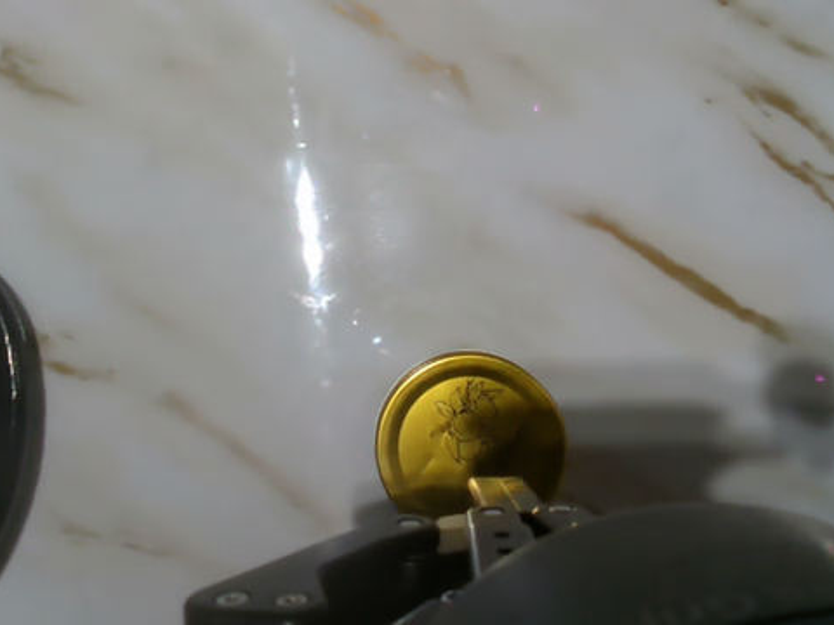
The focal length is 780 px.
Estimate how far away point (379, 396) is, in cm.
30.5
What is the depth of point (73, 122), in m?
0.311
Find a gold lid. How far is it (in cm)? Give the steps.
Location: (469, 417)
Edges: (378, 445), (558, 416)
Apparent size = √((558 - 378)² + (445 - 416)²) = 182 px
Physical size ≈ 6.7 cm
Distance = focal length × physical size / apparent size = 780 × 6.7 / 182 = 28.7 cm
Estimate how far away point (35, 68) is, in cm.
31.2
